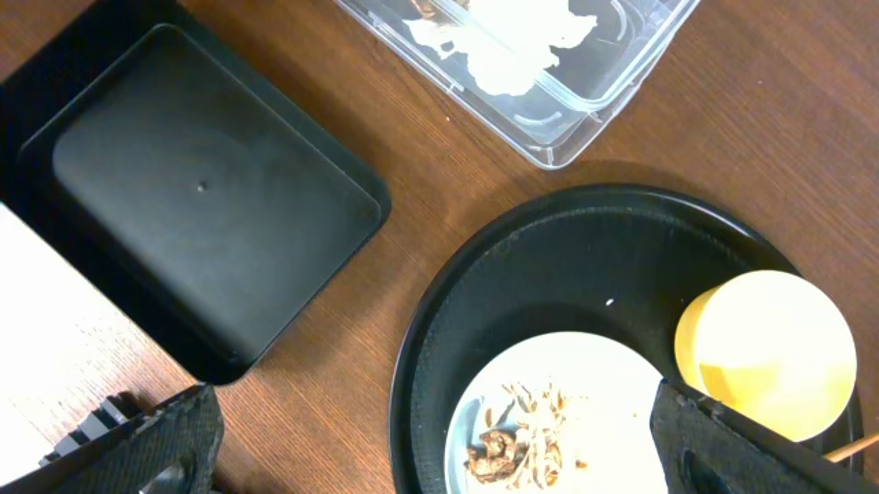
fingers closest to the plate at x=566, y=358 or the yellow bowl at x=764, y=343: the plate
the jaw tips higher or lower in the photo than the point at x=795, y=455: higher
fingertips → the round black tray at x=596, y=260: 12 in
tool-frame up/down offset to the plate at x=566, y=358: down 6 in
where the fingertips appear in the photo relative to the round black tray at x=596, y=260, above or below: below
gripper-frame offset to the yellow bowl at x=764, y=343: right 10 in, down 6 in, forward 8 in
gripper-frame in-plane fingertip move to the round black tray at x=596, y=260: right 5 in, down 4 in
